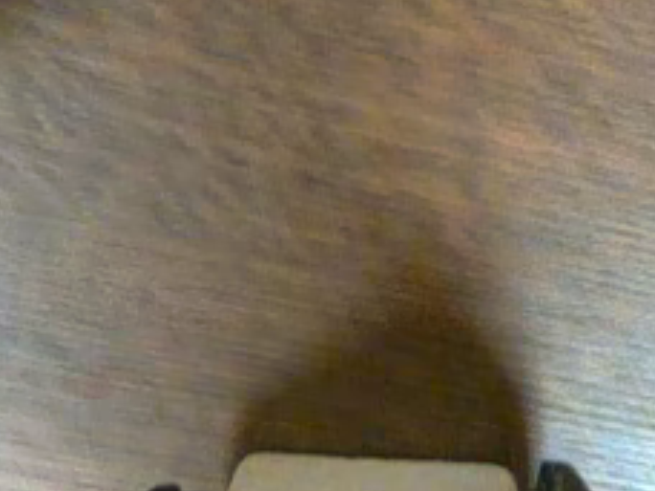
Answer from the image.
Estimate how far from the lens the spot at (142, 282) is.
about 9.9 cm
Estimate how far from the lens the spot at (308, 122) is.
about 9.3 cm
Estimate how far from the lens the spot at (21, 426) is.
about 10.5 cm
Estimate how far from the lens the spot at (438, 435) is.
about 10.2 cm
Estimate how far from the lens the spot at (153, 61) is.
about 9.3 cm
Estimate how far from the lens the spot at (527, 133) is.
about 9.2 cm
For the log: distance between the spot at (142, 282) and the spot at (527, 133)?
about 4.3 cm
